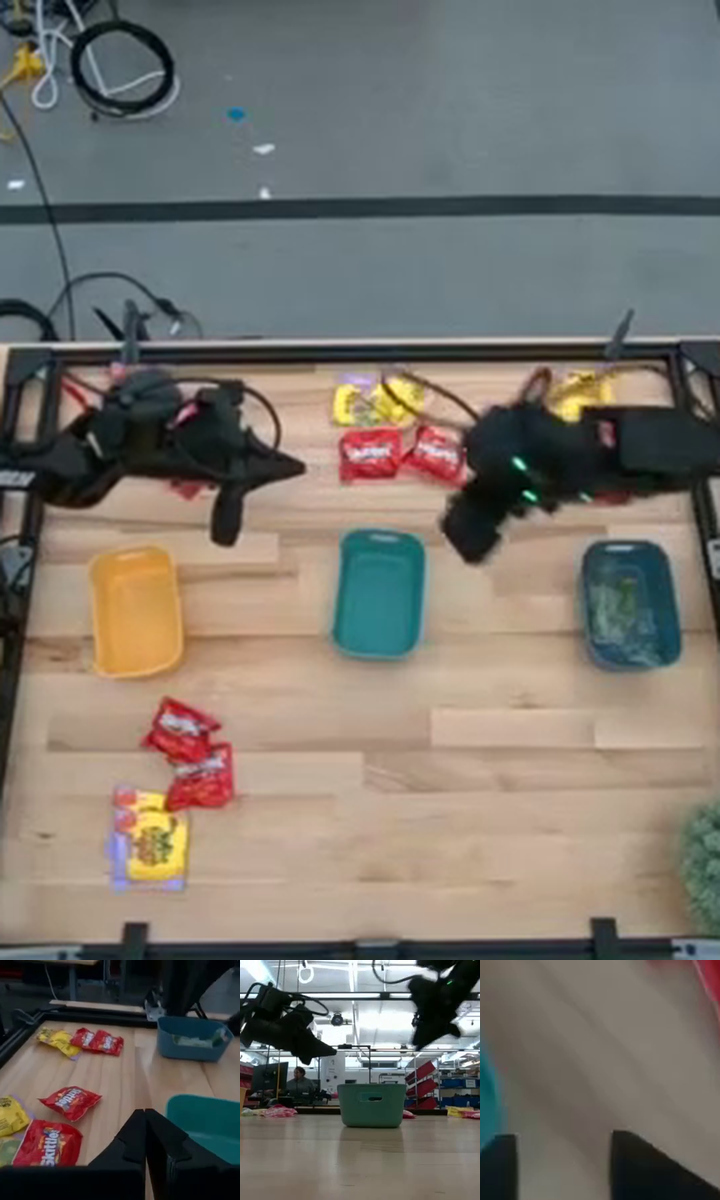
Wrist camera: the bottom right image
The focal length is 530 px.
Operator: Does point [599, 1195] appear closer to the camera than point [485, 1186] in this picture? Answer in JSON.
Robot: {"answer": false}
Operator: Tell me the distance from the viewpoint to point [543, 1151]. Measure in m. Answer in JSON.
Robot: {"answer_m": 0.264}
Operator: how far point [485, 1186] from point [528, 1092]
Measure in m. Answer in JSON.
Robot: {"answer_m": 0.194}
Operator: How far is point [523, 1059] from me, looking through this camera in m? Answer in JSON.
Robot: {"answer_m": 0.275}
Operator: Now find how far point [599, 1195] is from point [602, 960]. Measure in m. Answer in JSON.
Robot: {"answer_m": 0.121}
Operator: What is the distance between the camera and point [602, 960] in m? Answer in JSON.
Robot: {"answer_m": 0.286}
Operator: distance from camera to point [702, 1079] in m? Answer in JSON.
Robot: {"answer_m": 0.269}
